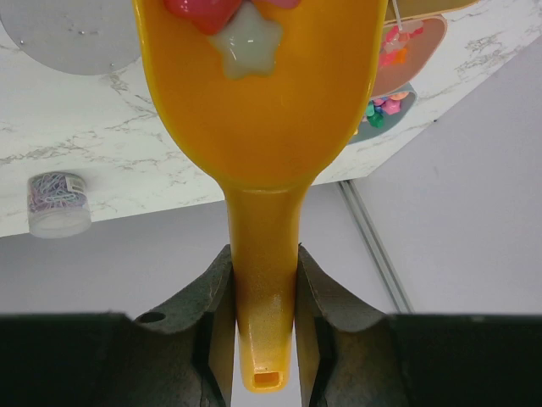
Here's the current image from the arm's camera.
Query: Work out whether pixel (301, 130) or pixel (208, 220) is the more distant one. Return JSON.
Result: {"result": "pixel (208, 220)"}
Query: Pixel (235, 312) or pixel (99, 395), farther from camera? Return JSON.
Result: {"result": "pixel (235, 312)"}
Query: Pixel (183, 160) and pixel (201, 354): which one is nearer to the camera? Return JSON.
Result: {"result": "pixel (201, 354)"}
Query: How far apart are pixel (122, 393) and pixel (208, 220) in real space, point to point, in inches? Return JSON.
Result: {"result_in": 24.3}
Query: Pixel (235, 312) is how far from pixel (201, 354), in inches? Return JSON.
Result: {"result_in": 2.1}
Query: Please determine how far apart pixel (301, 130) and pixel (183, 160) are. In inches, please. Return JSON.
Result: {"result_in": 14.2}
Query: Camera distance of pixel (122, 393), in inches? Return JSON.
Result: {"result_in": 1.4}
